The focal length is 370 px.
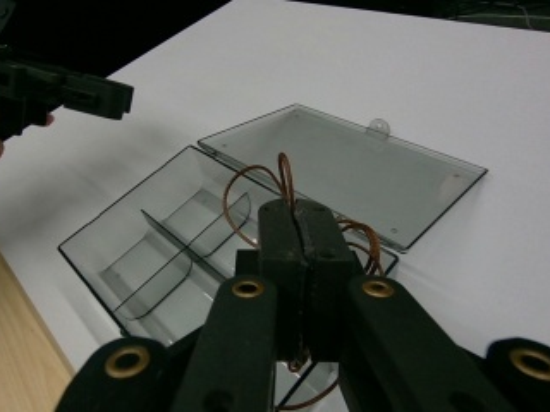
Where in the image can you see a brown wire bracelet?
[287,172]

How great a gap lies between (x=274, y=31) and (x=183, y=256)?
14.66 inches

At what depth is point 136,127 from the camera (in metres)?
0.409

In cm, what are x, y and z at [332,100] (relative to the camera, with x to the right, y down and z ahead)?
(5.7, -10.5, 37.2)

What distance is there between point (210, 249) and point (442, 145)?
0.660 ft

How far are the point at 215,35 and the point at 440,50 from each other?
0.302m

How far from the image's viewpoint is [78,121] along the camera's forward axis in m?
0.446

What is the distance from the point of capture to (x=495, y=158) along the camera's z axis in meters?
0.285

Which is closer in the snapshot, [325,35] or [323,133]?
[323,133]

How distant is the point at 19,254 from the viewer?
31.0cm

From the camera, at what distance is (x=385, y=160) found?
304 mm

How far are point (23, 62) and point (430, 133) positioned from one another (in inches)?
12.84

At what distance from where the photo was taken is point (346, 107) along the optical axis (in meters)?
0.361

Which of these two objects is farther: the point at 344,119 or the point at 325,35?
the point at 325,35

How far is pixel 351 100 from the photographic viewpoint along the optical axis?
36.7 centimetres

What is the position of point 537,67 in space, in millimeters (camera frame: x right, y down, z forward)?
(238, -126, 348)

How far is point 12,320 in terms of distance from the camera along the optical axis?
0.960 feet

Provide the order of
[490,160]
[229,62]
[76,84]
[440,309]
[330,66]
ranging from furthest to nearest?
[229,62] → [330,66] → [490,160] → [76,84] → [440,309]
